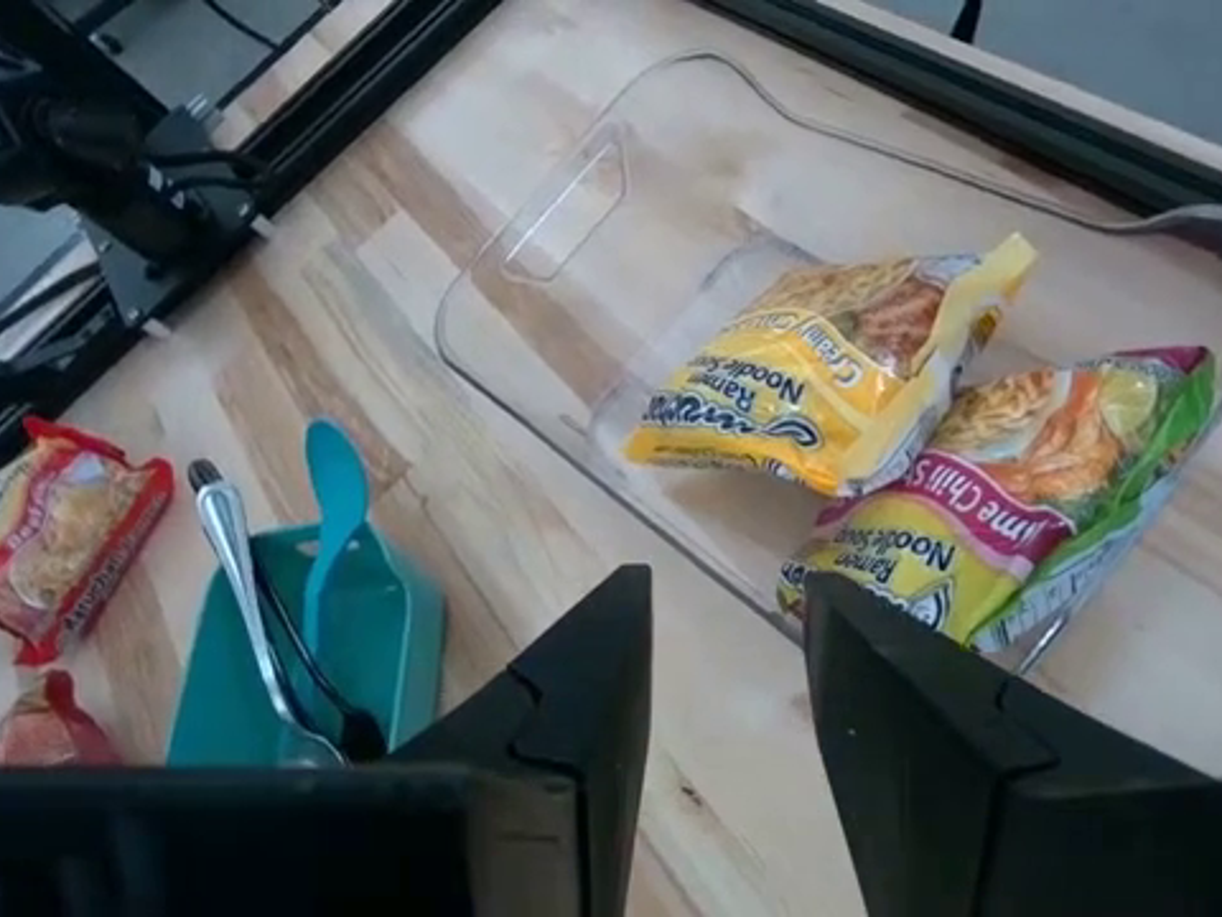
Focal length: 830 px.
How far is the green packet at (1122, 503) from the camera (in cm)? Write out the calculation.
Physical size ≈ 8.9 cm
Edge pixels: (1005, 647), (1213, 393)
Apparent size = √((1213 - 1005)² + (647 - 393)²) = 328 px
Distance = focal length × physical size / apparent size = 830 × 8.9 / 328 = 22.5 cm
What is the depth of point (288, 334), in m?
0.546
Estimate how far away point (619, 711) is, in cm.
7.5
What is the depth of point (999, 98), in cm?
39.2
